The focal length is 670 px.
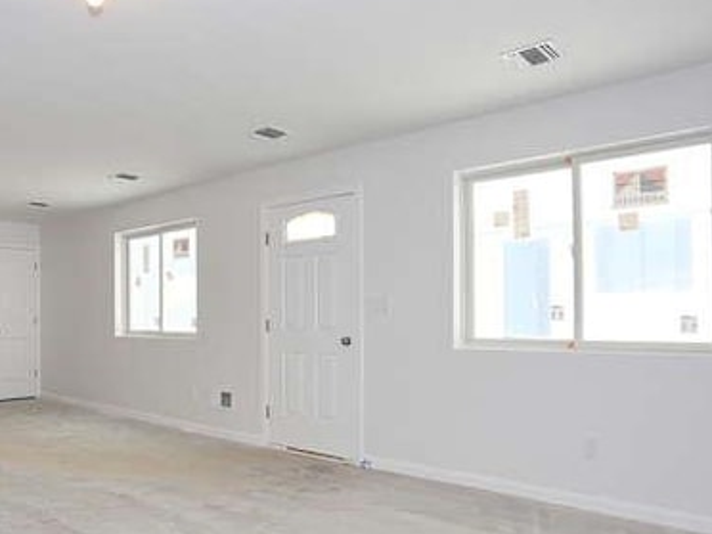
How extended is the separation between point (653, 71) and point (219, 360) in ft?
14.0

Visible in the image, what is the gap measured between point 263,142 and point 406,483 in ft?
9.06

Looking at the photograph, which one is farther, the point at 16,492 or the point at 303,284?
the point at 303,284

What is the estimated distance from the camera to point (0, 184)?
636 centimetres

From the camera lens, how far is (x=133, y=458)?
5188 millimetres

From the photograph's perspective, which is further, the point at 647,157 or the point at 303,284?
the point at 303,284

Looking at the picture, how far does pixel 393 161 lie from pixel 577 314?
1.74m

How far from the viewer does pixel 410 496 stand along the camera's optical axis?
432cm

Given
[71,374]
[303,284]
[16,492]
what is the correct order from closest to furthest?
[16,492] → [303,284] → [71,374]

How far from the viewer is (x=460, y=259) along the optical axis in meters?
4.82

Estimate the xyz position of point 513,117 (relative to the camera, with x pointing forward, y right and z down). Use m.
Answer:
(4.60, 1.00, -0.96)

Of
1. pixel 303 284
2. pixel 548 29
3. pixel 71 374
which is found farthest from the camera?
pixel 71 374

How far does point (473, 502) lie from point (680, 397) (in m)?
1.32

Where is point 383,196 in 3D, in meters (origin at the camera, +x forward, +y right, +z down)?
(5.19, 0.19, -0.53)

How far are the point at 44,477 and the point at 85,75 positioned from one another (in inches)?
111

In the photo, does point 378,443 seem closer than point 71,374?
Yes

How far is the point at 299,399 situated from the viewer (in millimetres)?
5662

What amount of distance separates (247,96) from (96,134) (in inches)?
55.4

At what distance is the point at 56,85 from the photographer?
3.76 meters

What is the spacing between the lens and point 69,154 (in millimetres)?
5317

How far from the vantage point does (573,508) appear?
4.14 metres

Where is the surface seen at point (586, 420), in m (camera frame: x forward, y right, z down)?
(4.18, 1.37, 0.93)

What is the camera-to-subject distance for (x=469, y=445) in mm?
4632
